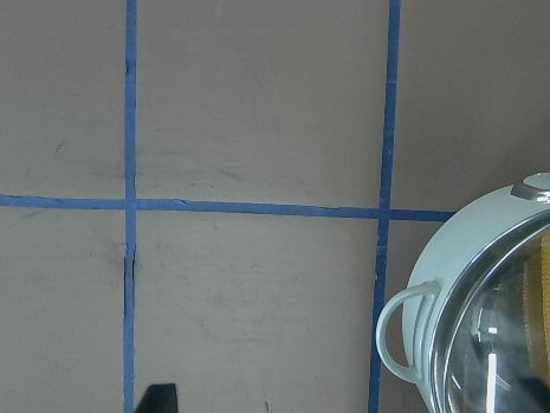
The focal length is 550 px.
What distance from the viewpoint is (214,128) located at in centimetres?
51.0

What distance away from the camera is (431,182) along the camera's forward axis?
0.50 metres

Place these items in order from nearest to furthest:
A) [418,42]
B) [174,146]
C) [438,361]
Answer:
[438,361]
[418,42]
[174,146]

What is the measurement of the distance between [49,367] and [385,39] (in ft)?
1.48

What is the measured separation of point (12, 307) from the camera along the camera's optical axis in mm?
552

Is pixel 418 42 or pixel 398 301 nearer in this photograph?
pixel 398 301

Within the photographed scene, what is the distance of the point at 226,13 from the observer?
0.50 meters

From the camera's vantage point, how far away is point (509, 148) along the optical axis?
485 millimetres

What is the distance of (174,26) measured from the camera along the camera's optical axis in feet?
1.65

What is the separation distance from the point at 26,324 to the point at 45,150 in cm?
17.3

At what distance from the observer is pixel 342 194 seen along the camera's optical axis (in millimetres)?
506

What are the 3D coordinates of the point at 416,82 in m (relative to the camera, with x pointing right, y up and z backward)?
(0.128, 0.112, -0.487)

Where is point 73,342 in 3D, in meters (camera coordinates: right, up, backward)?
(-0.197, -0.134, -0.550)

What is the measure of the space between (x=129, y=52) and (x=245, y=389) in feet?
1.11

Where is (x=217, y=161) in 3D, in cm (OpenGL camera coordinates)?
(-5.4, 4.2, -51.4)

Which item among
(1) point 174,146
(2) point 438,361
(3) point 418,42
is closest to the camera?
(2) point 438,361

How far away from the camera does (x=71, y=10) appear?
51.1cm

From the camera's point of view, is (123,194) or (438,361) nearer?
(438,361)

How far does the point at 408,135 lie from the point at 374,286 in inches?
5.69

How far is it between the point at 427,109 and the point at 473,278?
0.18 meters

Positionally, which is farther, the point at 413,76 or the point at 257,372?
the point at 257,372

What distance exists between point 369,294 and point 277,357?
109 millimetres

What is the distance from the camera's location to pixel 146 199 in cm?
52.5
